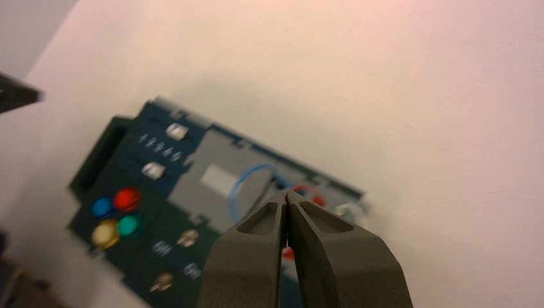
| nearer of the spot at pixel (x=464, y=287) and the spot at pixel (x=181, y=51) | the spot at pixel (x=464, y=287) |
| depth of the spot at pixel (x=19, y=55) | 55.1 cm |
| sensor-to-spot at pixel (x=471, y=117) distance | 29.7 cm |
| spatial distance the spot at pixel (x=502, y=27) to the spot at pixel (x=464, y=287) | 29.4 cm |
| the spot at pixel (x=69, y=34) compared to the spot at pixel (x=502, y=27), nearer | the spot at pixel (x=502, y=27) |
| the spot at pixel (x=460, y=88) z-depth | 30.9 cm |
